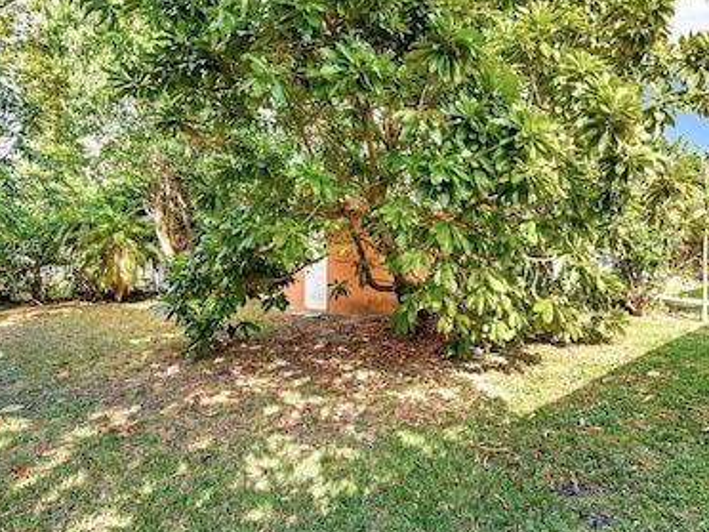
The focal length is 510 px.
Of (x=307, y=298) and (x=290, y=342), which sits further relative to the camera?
(x=307, y=298)

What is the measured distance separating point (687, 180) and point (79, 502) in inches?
204

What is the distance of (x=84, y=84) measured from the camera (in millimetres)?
9182

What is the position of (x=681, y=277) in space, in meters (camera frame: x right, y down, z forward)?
(6.68, 0.23, 9.85)

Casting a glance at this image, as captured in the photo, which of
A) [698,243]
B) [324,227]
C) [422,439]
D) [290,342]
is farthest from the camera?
[698,243]

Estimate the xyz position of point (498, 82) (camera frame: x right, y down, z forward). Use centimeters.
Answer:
(121, -152, 411)

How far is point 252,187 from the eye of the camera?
19.1 feet

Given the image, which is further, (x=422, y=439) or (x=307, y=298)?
(x=307, y=298)

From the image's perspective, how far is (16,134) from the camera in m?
8.00

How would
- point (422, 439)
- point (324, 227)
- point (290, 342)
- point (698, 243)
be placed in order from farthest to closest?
point (698, 243) > point (290, 342) > point (324, 227) > point (422, 439)

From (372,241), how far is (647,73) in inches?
139

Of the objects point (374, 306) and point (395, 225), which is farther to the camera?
point (374, 306)

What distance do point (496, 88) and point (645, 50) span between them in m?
2.05

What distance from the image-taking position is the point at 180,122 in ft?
17.5

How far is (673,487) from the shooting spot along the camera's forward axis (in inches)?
116

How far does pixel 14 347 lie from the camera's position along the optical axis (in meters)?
7.14

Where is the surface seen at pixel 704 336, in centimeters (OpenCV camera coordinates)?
(501, 101, 690)

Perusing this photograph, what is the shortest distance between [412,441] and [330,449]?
595 millimetres

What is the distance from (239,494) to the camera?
3122mm

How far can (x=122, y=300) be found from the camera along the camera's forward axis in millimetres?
11376

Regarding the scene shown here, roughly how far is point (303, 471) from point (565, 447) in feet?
5.97

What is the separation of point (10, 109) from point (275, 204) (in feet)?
17.4

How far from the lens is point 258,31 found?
4.56 meters
